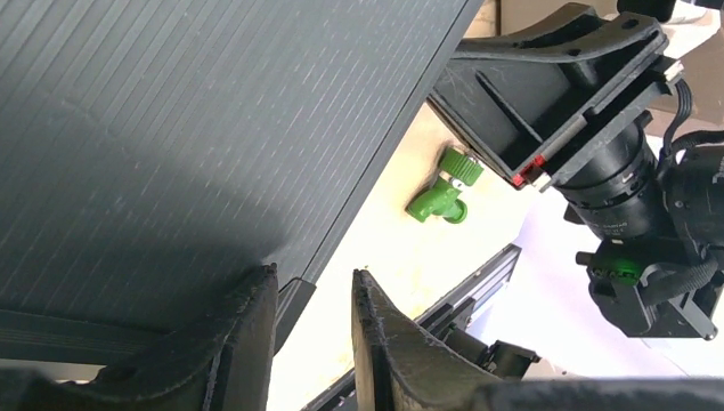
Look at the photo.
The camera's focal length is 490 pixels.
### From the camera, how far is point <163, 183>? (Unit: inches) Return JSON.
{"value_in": 4.3}

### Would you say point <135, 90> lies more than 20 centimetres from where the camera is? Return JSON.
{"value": false}

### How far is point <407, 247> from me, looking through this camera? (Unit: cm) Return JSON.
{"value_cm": 50.3}

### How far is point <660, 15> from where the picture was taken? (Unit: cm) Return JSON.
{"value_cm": 26.3}

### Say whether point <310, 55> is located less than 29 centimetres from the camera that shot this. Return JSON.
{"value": true}

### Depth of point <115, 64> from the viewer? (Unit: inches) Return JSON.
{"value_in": 3.5}

